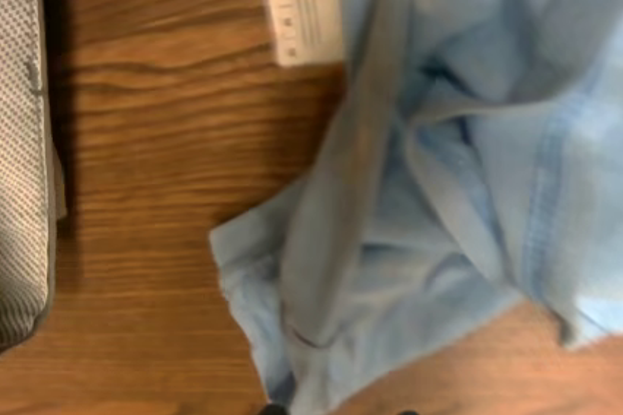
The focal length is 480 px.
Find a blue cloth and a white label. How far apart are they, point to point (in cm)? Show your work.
Blue cloth: at (562, 165), depth ≈ 14.8 cm
White label: at (304, 41), depth ≈ 14.9 cm
Gap in the image plane ≈ 9.0 cm
Depth gap = 14.9 - 14.8 = 0.1 cm
Straight-line distance = sqrt(gap in the image plane^2 + depth gap^2) = sqrt(9.0^2 + 0.1^2) = 9.0 cm
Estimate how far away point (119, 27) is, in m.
0.158
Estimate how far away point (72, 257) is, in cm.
20.7
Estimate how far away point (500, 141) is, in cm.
14.9
